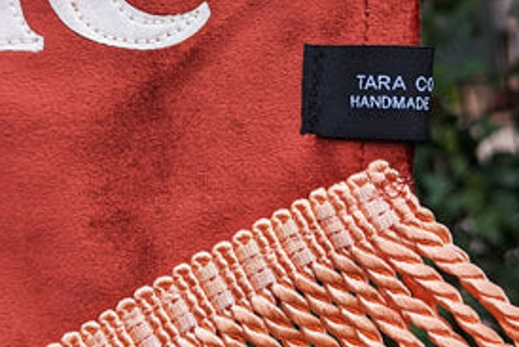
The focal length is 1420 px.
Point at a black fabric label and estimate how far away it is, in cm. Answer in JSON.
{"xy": [368, 91], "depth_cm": 40.5}
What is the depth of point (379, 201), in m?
0.405
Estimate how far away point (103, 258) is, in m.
0.409
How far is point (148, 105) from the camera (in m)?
0.411
